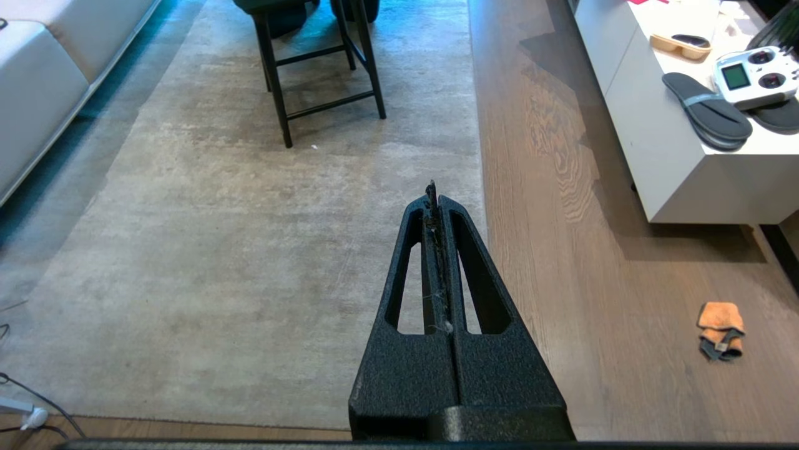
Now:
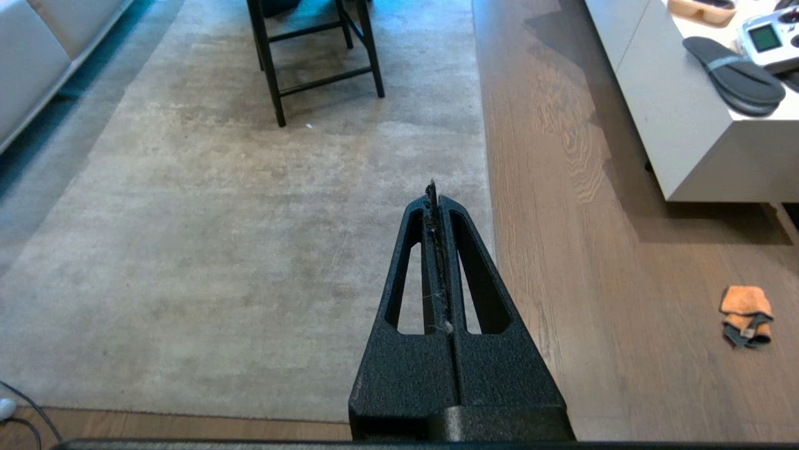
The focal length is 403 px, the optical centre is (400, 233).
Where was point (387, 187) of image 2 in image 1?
[388, 207]
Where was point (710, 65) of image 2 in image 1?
[686, 101]
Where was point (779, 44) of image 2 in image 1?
[748, 83]
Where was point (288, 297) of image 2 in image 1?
[297, 312]
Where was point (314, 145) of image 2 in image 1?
[320, 166]
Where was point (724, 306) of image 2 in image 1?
[701, 321]
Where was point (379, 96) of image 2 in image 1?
[381, 117]
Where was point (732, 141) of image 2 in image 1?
[706, 172]
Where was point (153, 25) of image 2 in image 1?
[164, 46]
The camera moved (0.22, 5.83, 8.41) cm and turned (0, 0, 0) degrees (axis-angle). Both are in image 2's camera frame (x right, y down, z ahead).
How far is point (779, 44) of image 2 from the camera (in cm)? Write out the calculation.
Match in image 1: (748, 83)
Lens distortion: small
With the camera's turn undone = (748, 83) rotated by (0, 0, 0) degrees = (748, 83)
Parallax in y = 83 - 44 = 39 px
Pixels from centre = 83 - 233 = -150 px
Depth = (focal length · move down - pixels from centre · move ahead) / parallax = (403 · 5.83 - (-150) · 8.41) / 39 = (2349.49 - (-1261.5)) / 39 = 3610.99 / 39 = 92.6 cm
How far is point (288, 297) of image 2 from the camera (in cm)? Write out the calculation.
Match in image 1: (297, 312)
Lens distortion: small
With the camera's turn undone = (297, 312) rotated by (0, 0, 0) degrees = (297, 312)
Parallax in y = 312 - 297 = 15 px
Pixels from centre = 312 - 233 = 79 px
Depth = (focal length · move down - pixels from centre · move ahead) / parallax = (403 · 5.83 - 79 · 8.41) / 15 = (2349.49 - 664.39) / 15 = 1685.1 / 15 = 112.3 cm
